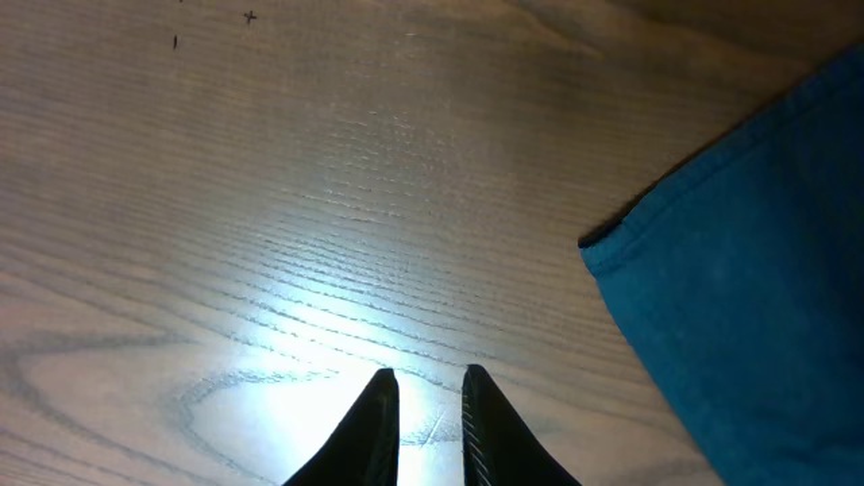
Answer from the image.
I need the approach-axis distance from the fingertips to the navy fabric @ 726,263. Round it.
11 centimetres from the fingertips.
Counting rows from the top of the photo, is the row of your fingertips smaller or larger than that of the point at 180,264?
The row number is larger for the fingertips.
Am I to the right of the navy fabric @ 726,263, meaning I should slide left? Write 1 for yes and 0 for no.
0
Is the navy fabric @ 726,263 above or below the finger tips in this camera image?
The navy fabric @ 726,263 appears above the finger tips in the camera image.
